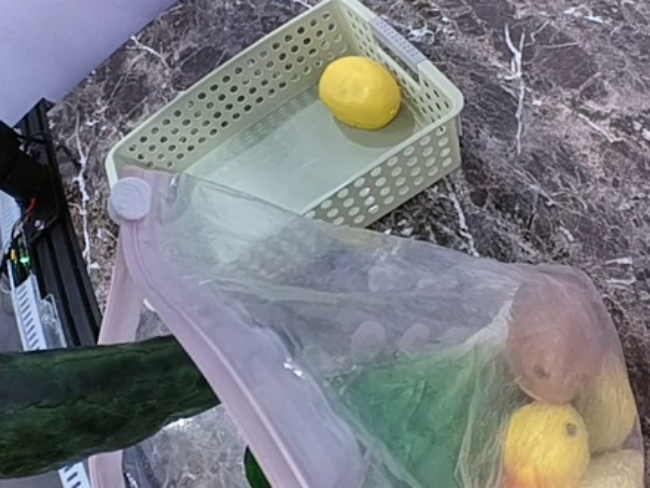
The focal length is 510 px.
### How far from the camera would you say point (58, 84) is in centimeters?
76.5 cm

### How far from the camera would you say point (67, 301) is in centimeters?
53.2 cm

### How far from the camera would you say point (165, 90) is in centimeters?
62.8 cm

